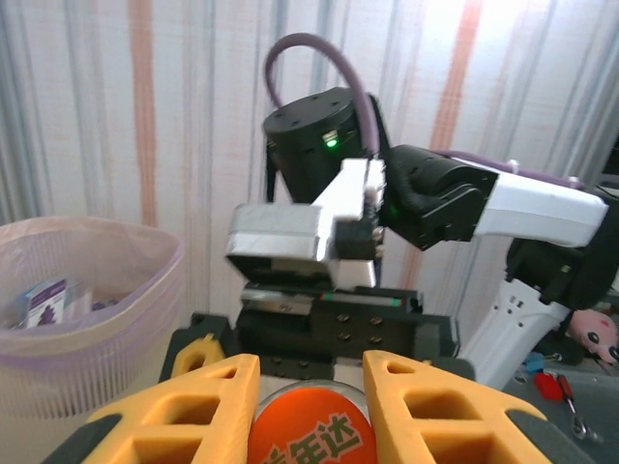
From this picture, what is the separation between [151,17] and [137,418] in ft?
2.277

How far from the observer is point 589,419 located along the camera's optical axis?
0.681 m

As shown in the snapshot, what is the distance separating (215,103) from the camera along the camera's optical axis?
2.135 ft

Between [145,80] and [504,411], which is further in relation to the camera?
[145,80]

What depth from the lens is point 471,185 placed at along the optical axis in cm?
26.8

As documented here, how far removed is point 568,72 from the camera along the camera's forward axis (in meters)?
0.607

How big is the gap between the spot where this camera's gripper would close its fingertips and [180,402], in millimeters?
33

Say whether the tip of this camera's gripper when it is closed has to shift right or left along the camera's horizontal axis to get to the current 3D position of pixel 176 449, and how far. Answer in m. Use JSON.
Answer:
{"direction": "left", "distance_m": 0.021}

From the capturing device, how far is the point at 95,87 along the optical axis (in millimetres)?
648

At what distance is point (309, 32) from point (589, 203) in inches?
18.28

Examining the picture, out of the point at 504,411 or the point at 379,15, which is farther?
the point at 379,15

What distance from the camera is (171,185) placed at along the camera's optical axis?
70.9cm

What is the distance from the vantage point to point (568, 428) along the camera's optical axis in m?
0.657

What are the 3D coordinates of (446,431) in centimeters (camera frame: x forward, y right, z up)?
(5.7, 2.2, -3.1)

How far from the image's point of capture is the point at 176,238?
0.499m

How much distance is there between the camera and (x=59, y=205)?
0.734 meters

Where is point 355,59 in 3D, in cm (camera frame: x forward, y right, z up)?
(61.4, 8.2, 27.8)

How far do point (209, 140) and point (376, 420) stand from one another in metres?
0.661

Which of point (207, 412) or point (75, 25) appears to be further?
point (75, 25)

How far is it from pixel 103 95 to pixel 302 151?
1.950 ft

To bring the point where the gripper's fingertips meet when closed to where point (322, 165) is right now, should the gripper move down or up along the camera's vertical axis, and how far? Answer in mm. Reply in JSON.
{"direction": "up", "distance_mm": 71}

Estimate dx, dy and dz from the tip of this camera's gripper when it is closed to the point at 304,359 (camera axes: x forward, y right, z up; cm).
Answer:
(12.0, -0.2, -3.9)

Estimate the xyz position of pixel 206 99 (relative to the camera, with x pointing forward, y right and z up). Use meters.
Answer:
(0.649, -0.171, 0.225)

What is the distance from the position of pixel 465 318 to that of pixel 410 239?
2.002 feet

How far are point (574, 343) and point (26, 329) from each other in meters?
1.019

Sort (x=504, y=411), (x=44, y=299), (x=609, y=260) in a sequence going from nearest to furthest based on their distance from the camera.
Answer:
1. (x=504, y=411)
2. (x=609, y=260)
3. (x=44, y=299)

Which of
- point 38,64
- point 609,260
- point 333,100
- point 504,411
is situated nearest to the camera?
point 504,411
